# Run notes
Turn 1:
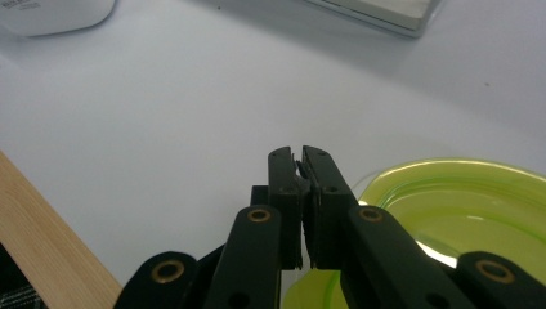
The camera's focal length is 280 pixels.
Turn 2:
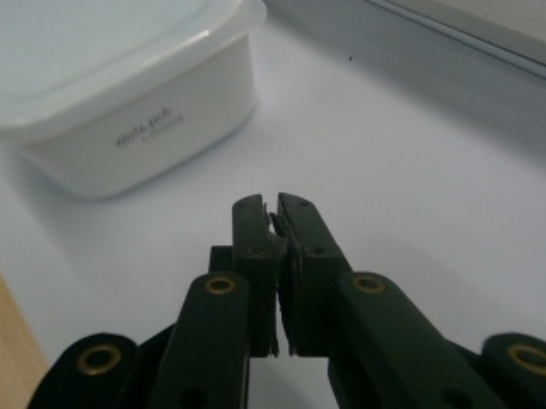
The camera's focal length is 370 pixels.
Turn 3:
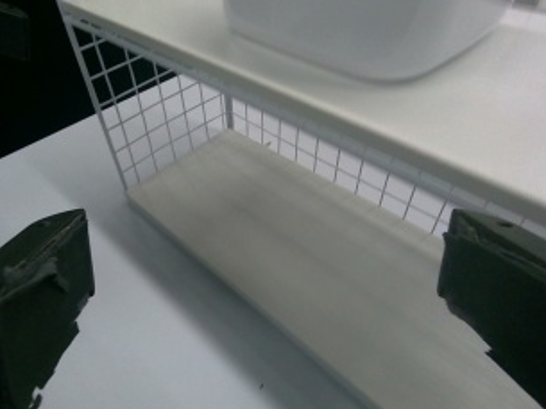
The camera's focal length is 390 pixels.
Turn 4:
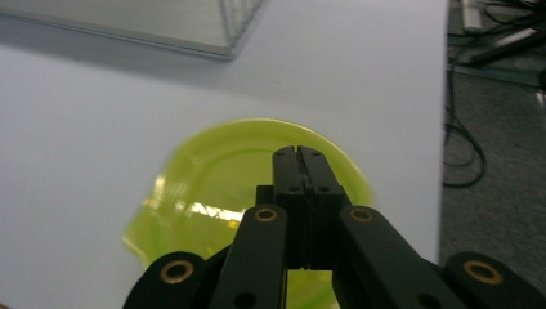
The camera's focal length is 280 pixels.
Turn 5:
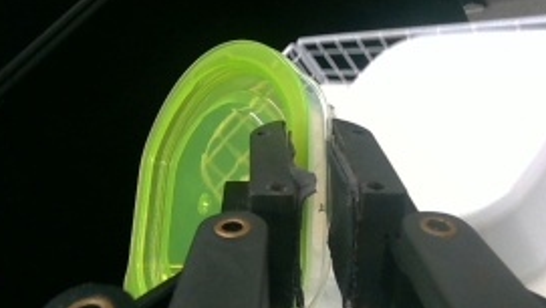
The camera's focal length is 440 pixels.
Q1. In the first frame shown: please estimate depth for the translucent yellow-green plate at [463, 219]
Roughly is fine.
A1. 13 centimeters.

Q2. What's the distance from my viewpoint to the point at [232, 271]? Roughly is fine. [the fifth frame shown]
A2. 6 centimeters.

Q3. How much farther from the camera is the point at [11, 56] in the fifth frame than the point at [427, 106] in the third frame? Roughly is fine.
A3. 85 centimeters.

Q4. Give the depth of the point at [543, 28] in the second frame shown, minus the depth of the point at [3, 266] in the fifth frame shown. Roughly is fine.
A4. -89 centimeters.

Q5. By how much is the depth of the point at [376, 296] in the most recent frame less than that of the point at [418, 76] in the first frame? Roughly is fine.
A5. 10 centimeters.

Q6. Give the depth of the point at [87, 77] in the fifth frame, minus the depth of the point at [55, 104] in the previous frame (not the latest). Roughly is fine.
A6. 83 centimeters.

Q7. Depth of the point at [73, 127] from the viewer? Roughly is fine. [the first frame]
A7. 21 centimeters.

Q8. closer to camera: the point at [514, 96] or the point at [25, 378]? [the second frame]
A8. The point at [25, 378].

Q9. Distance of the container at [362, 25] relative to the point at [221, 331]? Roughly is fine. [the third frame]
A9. 24 centimeters.

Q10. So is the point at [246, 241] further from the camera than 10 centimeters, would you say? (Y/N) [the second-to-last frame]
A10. N.

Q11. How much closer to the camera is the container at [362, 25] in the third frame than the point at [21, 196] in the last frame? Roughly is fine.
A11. 90 centimeters.

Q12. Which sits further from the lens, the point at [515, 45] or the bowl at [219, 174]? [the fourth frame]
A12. The point at [515, 45].

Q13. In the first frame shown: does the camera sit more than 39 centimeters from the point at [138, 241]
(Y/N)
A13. N.

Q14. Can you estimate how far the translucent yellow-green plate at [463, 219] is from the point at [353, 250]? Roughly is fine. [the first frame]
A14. 9 centimeters.

